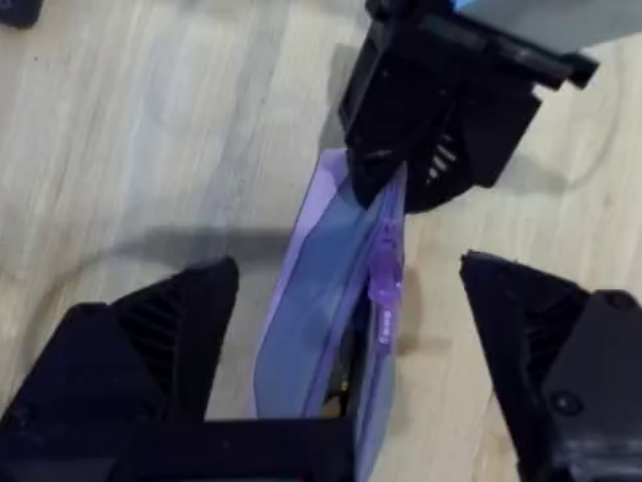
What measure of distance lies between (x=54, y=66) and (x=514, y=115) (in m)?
0.286

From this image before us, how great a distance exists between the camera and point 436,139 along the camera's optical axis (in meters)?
0.250

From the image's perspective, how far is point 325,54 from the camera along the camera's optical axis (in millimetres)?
348

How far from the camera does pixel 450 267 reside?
0.370 meters

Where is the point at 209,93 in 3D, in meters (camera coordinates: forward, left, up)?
(0.338, 0.076, 0.101)

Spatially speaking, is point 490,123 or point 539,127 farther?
point 539,127

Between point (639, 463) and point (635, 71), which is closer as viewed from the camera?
point (639, 463)

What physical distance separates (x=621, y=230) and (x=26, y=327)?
0.447 metres

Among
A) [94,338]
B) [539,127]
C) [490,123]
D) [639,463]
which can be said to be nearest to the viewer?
[639,463]

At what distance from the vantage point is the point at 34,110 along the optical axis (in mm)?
323

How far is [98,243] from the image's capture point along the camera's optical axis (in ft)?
1.093

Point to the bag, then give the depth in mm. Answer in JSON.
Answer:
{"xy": [314, 268], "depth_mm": 303}

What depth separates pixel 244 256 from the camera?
1.140ft

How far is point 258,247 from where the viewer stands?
348 millimetres

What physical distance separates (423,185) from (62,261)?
0.239m

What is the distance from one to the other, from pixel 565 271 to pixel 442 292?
0.348 ft

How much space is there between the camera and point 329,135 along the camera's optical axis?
35.2cm

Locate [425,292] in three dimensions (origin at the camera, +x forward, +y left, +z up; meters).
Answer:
(0.368, -0.080, -0.039)
